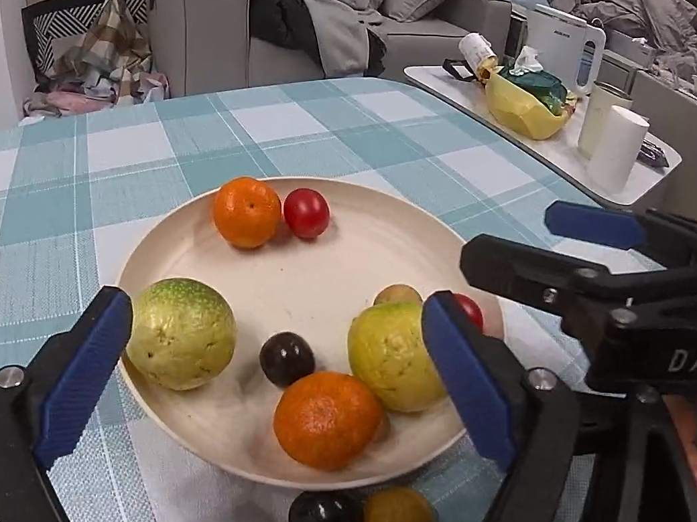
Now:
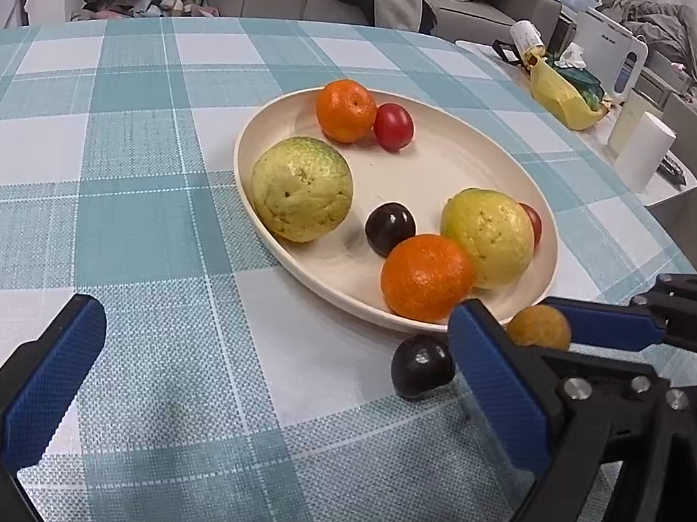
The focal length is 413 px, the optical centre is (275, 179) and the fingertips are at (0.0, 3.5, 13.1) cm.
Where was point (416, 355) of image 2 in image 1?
[312, 510]
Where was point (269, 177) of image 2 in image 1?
[132, 337]
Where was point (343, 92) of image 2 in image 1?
[238, 194]
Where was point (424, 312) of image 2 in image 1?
[319, 463]
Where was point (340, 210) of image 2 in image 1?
[215, 361]
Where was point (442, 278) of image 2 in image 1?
[333, 433]
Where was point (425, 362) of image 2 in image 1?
[321, 518]
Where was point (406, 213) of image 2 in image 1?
[300, 345]
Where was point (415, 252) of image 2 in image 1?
[302, 404]
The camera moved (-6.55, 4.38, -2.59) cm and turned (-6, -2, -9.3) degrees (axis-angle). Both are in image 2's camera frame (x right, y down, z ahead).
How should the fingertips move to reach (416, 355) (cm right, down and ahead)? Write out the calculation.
In image 1: (312, 510)
Lens distortion: too large to triangulate
Depth by eye ≈ 16.5 cm
Right of the camera ≈ 6.3 cm
Down from the camera ≈ 7.9 cm
From the fingertips = (right, down, depth) − fingertips = (6.3, 7.9, 16.5) − (0.0, 3.5, 13.1) = (6.3, 4.4, 3.4) cm
Would closing now pinch that exact spot? no
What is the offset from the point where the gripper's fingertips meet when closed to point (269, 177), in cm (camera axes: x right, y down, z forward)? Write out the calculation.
In image 1: (132, 337)
Lens distortion: too large to triangulate
Depth by eye ≈ 20.5 cm
Right of the camera = (x − centre x) × depth ÷ focal length = (269 − 275) × 20.5 ÷ 413 = -0.3 cm
Down from the camera = (y − centre y) × depth ÷ focal length = (177 − 179) × 20.5 ÷ 413 = -0.1 cm
From the fingertips = (right, down, depth) − fingertips = (-0.3, -0.1, 20.5) − (0.0, 3.5, 13.1) = (-0.3, -3.6, 7.4) cm
Would closing now pinch that exact spot? no
